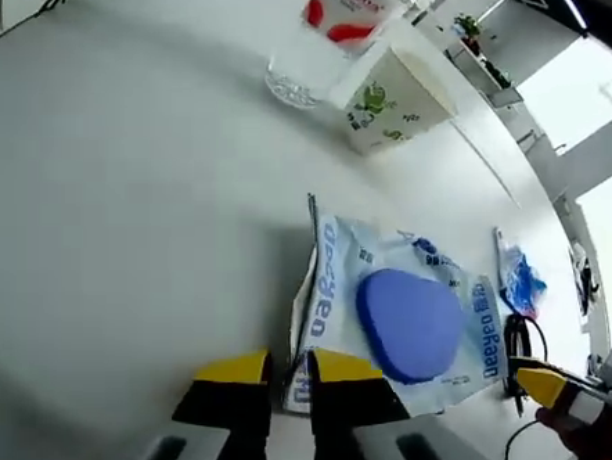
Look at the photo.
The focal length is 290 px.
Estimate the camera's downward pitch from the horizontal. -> 50 degrees
